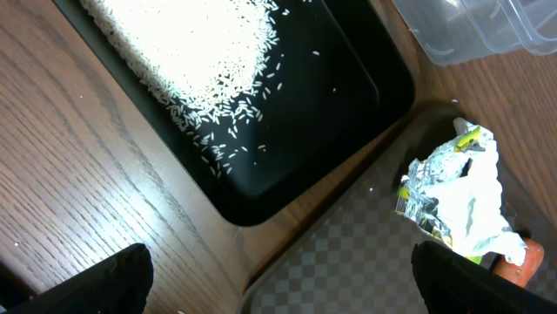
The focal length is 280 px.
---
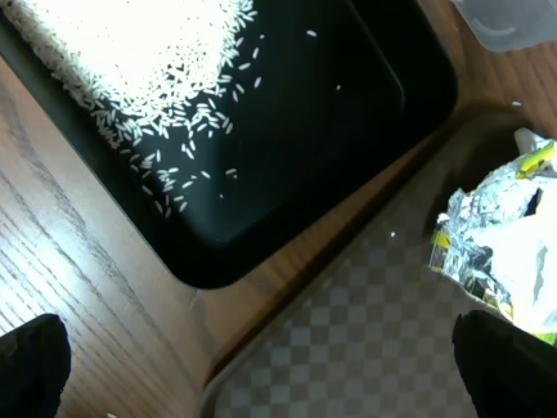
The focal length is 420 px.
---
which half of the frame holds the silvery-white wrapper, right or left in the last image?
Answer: Right.
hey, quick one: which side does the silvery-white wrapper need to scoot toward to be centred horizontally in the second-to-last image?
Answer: Left.
